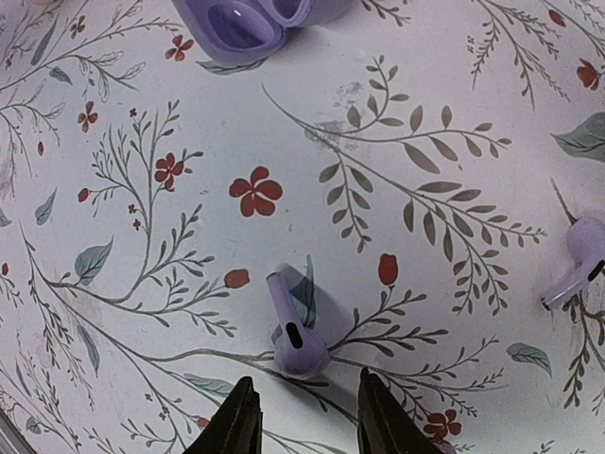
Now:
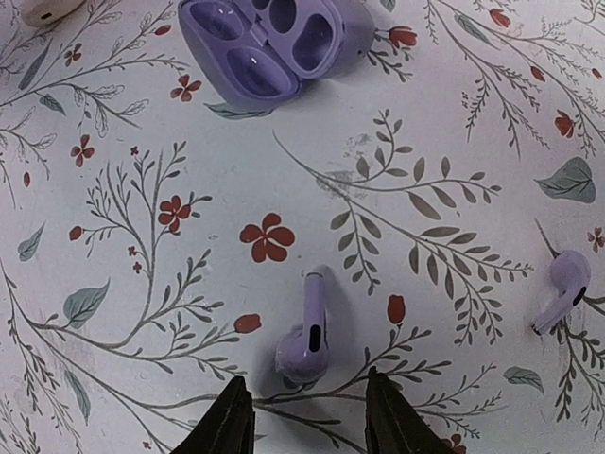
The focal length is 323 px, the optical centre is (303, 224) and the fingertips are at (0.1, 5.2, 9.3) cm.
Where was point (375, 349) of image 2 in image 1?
[365, 311]
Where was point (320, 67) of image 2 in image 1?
[299, 13]
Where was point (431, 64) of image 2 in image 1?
[432, 7]
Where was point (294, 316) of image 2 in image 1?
[282, 272]
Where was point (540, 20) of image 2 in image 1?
out of view
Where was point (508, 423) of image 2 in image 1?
[508, 404]
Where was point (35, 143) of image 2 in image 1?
[47, 114]
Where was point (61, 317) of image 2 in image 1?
[73, 275]
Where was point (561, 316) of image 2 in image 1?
[576, 291]
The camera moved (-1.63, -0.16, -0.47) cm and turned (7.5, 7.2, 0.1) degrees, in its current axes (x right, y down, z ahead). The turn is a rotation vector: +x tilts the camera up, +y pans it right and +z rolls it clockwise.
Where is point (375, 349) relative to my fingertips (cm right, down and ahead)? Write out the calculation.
Same point in image 1: (365, 311)
Lens distortion: small
With the camera's turn undone = (365, 311) rotated by (-7.5, -7.2, -0.1) degrees = (326, 356)
Disparity in x = 326 − 375 = -49 px
Pixels from centre = 326 − 303 = 23 px
Depth = (focal length × move right − pixels from centre × move ahead) / disparity = (323 × (-1.63) − 23 × (-0.47)) / (-49) = (-526.49 − (-10.81)) / (-49) = -515.68 / (-49) = 10.5 cm
Right of the camera ≈ 2.5 cm
Down from the camera ≈ 4.3 cm
Offset = (right, down, depth) − fingertips = (2.5, 4.3, 10.5) − (0.1, 5.2, 9.3) = (2.4, -0.9, 1.2) cm
Would the fingertips close on that exact spot? maybe
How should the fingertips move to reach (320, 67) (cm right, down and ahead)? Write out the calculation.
Same point in image 1: (299, 13)
Lens distortion: noticeable, but triangulation still works here
With the camera's turn undone = (299, 13) rotated by (-7.5, -7.2, -0.1) degrees = (260, 67)
Disparity in x = 260 − 320 = -60 px
Pixels from centre = 260 − 303 = -43 px
Depth = (focal length × move right − pixels from centre × move ahead) / disparity = (323 × (-1.63) − (-43) × (-0.47)) / (-60) = (-526.49 − 20.21) / (-60) = -546.7 / (-60) = 9.1 cm
Right of the camera ≈ 0.5 cm
Down from the camera ≈ -4.8 cm
Offset = (right, down, depth) − fingertips = (0.5, -4.8, 9.1) − (0.1, 5.2, 9.3) = (0.4, -10.0, -0.2) cm
Would the fingertips close on that exact spot? no
